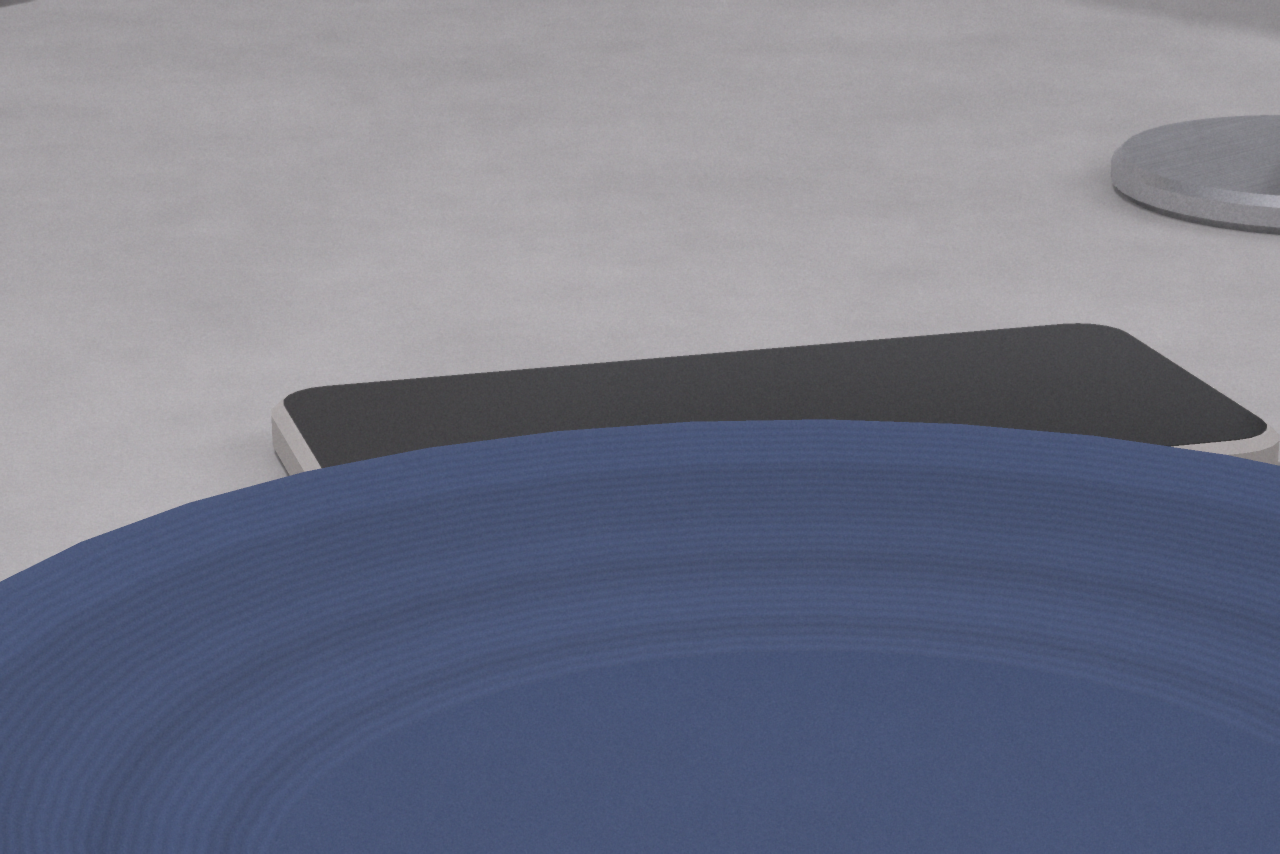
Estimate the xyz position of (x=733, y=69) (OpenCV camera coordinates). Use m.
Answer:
(0.023, -0.089, 0.817)

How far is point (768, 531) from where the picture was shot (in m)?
0.447

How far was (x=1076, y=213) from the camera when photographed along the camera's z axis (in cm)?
67.2

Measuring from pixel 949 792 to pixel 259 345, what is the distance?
23.0 centimetres

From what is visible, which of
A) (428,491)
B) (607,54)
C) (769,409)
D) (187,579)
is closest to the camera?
(187,579)

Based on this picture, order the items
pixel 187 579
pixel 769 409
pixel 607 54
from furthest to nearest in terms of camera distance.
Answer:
pixel 607 54, pixel 769 409, pixel 187 579

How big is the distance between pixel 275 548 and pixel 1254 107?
0.403m

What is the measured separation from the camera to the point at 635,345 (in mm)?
580

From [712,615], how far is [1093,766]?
63mm

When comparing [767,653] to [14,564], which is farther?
[14,564]

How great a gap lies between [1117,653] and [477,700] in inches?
3.25

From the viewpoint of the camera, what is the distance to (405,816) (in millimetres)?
378

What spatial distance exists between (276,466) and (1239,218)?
0.755 feet

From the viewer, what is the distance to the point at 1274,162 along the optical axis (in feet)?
2.229

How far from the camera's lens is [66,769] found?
0.370 m

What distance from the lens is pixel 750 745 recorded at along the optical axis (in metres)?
0.398

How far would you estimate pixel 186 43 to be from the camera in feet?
2.801

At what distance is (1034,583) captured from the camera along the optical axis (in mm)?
435

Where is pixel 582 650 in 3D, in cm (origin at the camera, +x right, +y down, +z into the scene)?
(-0.7, 2.9, 42.4)

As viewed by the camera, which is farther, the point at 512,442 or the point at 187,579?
the point at 512,442

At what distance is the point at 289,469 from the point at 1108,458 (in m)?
0.130

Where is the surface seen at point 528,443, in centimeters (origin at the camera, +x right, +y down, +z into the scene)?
(-1.6, 0.2, 45.8)

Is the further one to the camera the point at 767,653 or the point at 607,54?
the point at 607,54
